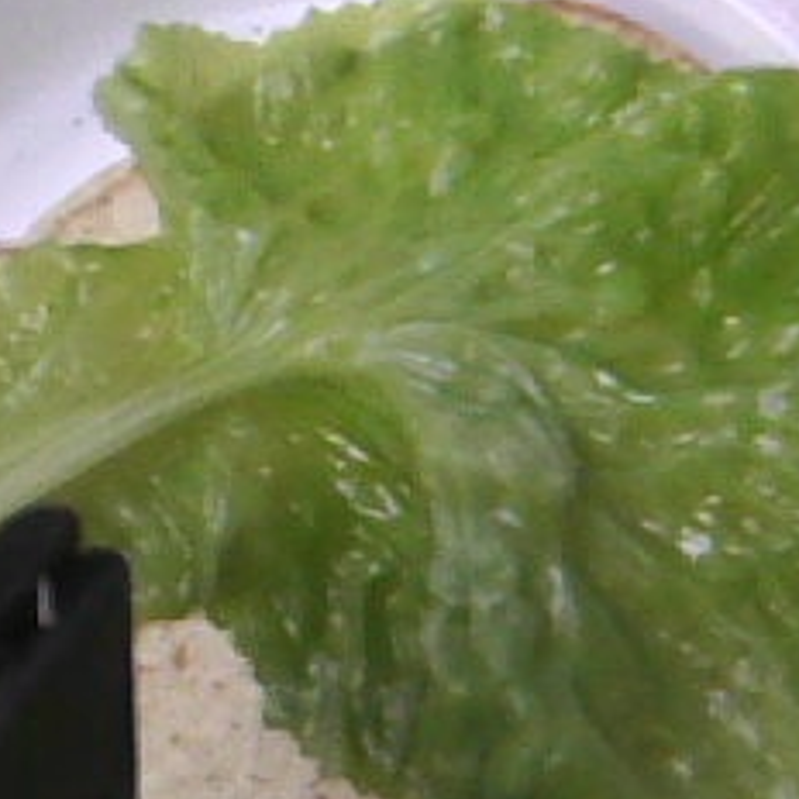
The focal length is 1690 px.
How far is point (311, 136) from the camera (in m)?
0.233
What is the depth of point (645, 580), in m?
0.196
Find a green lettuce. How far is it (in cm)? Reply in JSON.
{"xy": [521, 359], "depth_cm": 20.7}
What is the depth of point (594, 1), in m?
0.260
